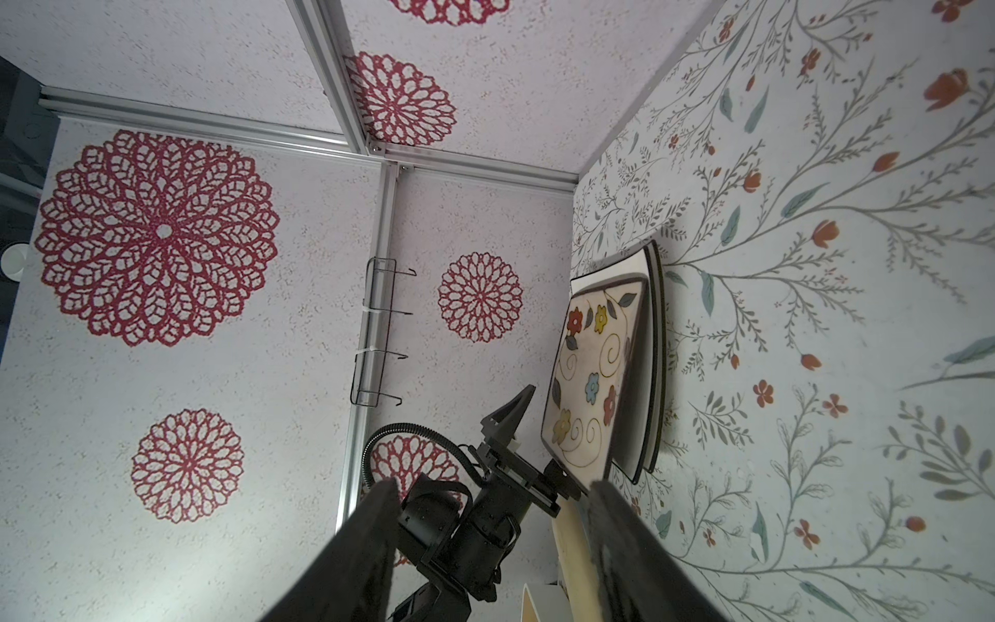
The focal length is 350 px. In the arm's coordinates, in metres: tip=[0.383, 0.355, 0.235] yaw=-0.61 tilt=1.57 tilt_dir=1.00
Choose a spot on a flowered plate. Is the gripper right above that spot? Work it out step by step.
Flowered plate: pixel (590, 377)
Where the gripper would land: right of the picture
Error right in the picture ≈ -0.166 m
Error up in the picture ≈ 0.267 m
Picture right, in the arm's axes = (cos(yaw), sin(yaw)) = (cos(-0.61), sin(-0.61)) = (0.820, -0.573)
Picture up, in the arm's axes = (-sin(yaw), cos(yaw)) = (0.573, 0.820)
Move = error right * picture right + error up * picture up = -0.166 * (0.820, -0.573) + 0.267 * (0.573, 0.820) = (0.017, 0.314) m
New position = tip + move = (0.383, 0.355) + (0.017, 0.314) = (0.400, 0.669) m
Distance to move = sqrt(0.017^2 + 0.314^2) = 0.314 m
Lined up (within 0.02 m)? 0.314 >= 0.02, so no
